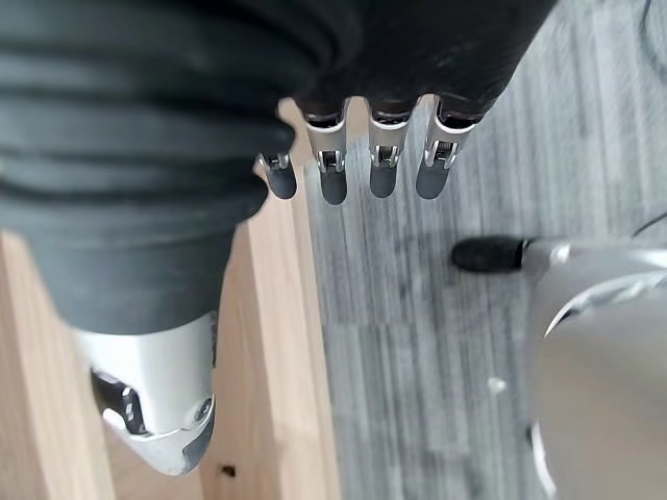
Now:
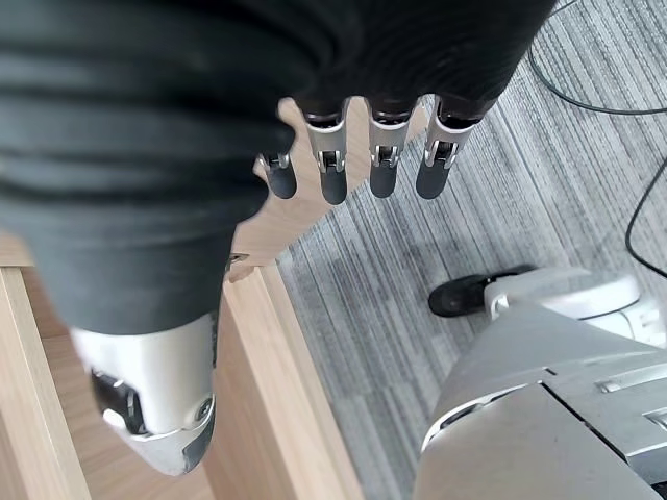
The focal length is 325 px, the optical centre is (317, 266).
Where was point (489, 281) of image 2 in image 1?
[525, 243]
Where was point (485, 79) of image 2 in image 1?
on the gripper
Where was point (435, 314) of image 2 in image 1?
[455, 266]
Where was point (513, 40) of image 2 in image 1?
on the gripper
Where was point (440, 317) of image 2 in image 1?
[459, 270]
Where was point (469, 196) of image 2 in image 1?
[533, 151]
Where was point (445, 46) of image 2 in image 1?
on the gripper
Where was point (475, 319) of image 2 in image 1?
[494, 278]
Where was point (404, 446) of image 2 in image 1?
[385, 380]
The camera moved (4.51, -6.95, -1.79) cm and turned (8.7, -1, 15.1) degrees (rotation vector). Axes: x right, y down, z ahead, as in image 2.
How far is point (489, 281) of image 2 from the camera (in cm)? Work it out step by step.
In image 1: (525, 243)
Lens distortion: small
With the camera's turn undone = (525, 243) rotated by (-8.7, 1, -15.1) degrees = (524, 238)
Shift in y = 238 - 281 = -43 px
Pixels from centre = 238 - 266 = -28 px
Depth = (focal length * move down - pixels from centre * move ahead) / shift = (325 * (-6.95) - (-28) * (-1.79)) / (-43) = (-2258.75 - 50.12) / (-43) = -2308.87 / (-43) = 53.7 cm
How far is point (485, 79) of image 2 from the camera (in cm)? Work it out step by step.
In image 1: it moves with the camera, so can't triangulate
Depth ≈ 8.2 cm
